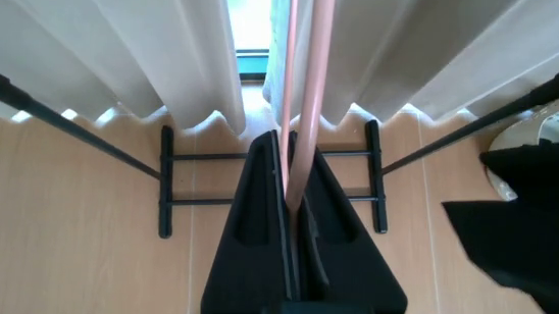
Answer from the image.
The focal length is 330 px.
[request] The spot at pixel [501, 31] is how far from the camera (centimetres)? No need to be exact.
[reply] 77 cm
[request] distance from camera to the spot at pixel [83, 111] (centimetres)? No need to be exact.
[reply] 109 cm
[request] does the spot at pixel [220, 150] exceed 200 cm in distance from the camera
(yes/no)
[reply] no
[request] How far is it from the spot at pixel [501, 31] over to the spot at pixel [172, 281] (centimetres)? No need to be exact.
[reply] 115 cm
